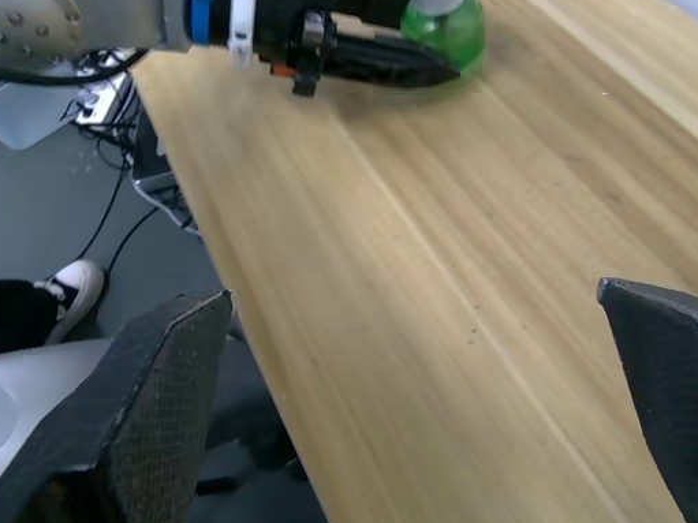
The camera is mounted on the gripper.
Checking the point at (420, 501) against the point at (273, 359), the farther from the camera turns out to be the point at (273, 359).
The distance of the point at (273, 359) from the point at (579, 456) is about 0.133 metres.
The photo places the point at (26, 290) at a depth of 1.049 metres.
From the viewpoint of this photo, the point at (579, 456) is 0.200 metres away.
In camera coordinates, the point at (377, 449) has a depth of 0.218 metres.
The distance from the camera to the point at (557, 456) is 0.201 metres.
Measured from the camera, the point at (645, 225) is 0.230 metres away.
